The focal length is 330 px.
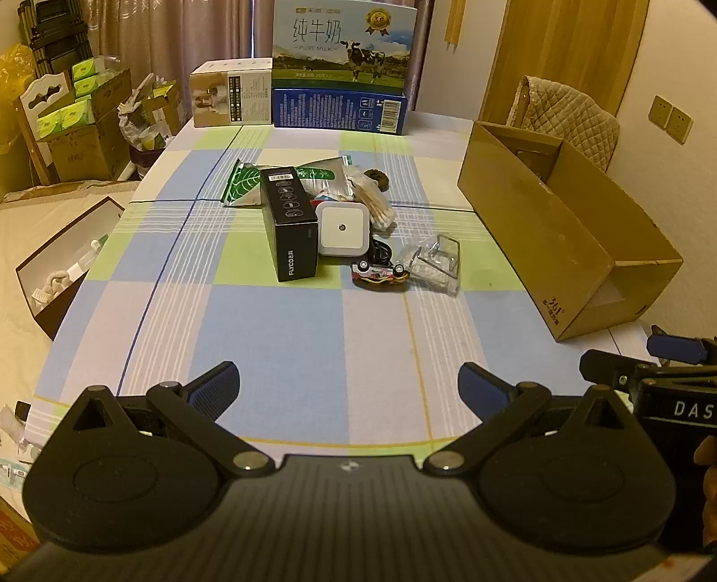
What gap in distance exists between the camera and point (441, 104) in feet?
3.837

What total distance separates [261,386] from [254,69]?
612 mm

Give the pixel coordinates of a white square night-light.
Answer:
[343, 228]

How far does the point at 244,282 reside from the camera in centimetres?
36.7

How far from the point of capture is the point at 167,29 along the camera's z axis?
3.732ft

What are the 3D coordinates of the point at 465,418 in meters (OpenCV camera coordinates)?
(0.107, 0.125, 0.278)

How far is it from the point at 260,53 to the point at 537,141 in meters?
1.441

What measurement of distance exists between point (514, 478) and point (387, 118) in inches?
28.33

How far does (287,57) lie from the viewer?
0.545 meters

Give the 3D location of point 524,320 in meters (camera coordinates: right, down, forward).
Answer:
(0.213, 0.045, 0.366)

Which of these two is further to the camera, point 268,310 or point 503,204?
point 503,204

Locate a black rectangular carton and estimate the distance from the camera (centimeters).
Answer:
[289, 224], 32.1 centimeters

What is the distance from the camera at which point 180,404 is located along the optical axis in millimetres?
78

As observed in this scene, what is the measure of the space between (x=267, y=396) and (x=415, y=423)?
0.437 feet

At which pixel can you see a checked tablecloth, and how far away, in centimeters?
(278, 323), 33.6 centimeters

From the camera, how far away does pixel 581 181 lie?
47.9 cm

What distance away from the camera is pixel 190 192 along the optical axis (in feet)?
1.572

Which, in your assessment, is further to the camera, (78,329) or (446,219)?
(446,219)

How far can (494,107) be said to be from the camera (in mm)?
796

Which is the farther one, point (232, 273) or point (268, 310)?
point (232, 273)
